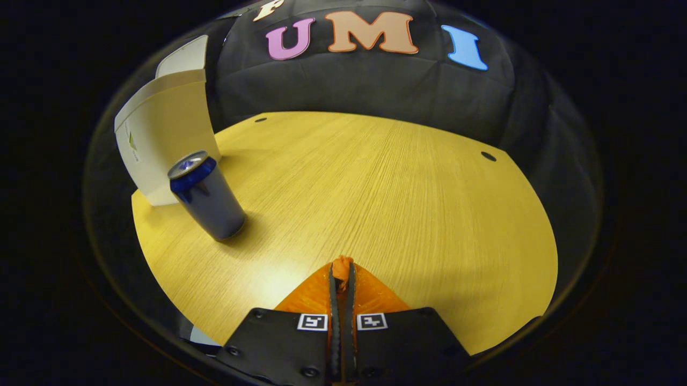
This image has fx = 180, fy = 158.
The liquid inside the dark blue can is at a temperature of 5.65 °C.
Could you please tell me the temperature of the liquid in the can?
5.65 °C
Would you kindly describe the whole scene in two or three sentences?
A light wooden table fills the middle of a round, fisheye view, with a dark blue can and a white box-like object on its left side. Behind the table is a dark padded-looking surface with colorful letters, including a purple U, an orange-brown M and a blue I. A black gripper with orange fingers and two square printed markers reaches in from the bottom.
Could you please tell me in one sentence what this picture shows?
A fisheye view from above a gripper with orange fingers shows a wooden table with a dark blue can standing near a white box-like object on the left.
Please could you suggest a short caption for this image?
Gripper facing a blue can on a table
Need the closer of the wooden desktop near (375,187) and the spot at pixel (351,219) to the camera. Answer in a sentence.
The wooden desktop near (375,187) and the spot at pixel (351,219) differ in depth, and the closer of them is the spot at pixel (351,219).
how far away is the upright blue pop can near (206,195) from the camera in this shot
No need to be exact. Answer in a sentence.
Measured from the camera, the upright blue pop can near (206,195) is 15 cm away.
